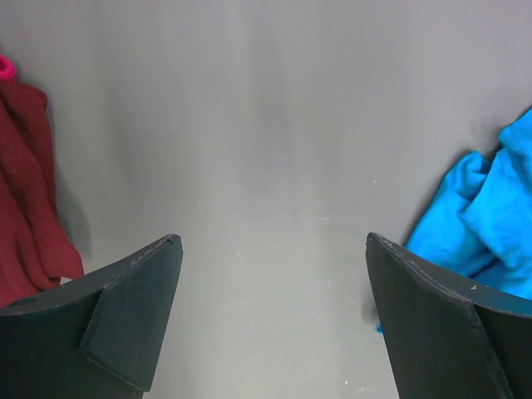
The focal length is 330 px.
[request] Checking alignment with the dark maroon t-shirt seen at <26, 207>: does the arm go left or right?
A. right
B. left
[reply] B.
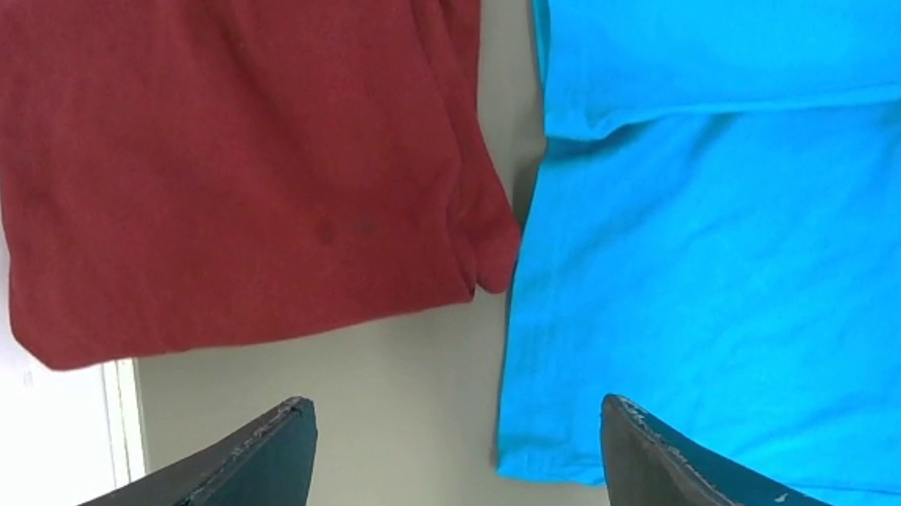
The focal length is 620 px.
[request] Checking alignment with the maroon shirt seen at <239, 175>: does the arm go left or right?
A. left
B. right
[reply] A.
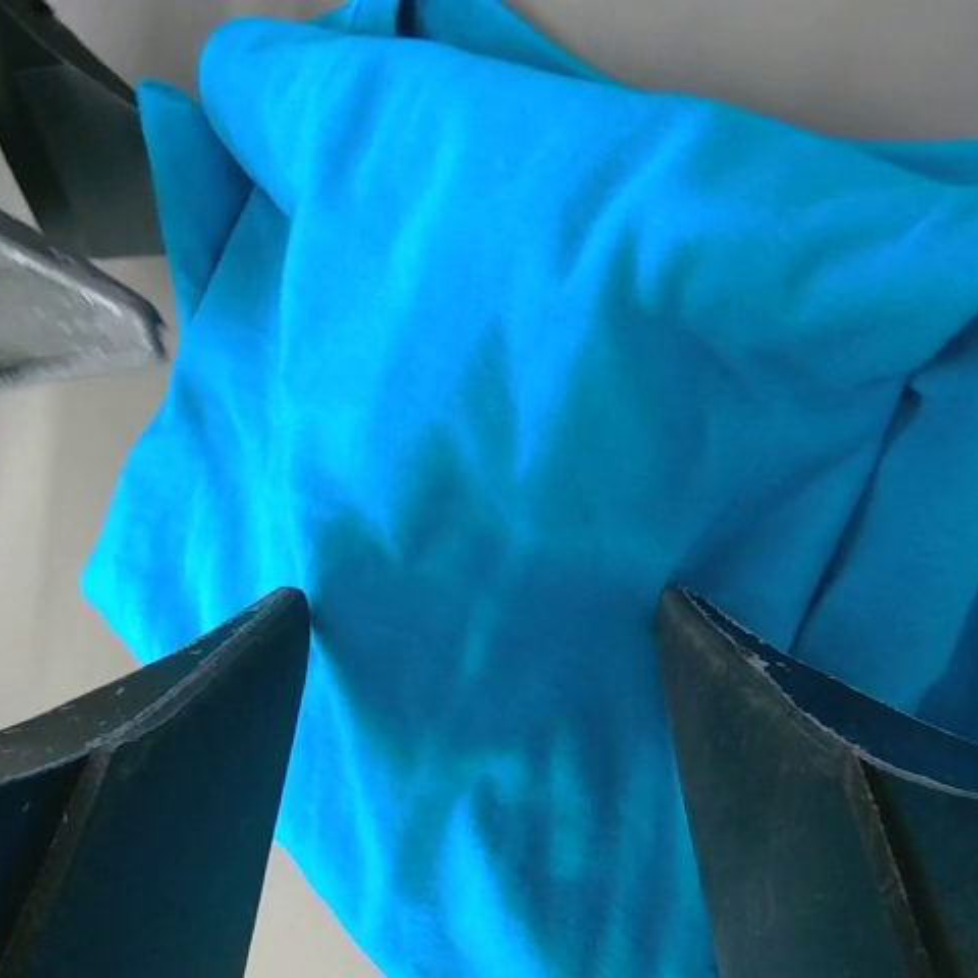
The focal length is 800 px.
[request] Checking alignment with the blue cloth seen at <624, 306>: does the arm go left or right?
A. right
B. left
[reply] A.
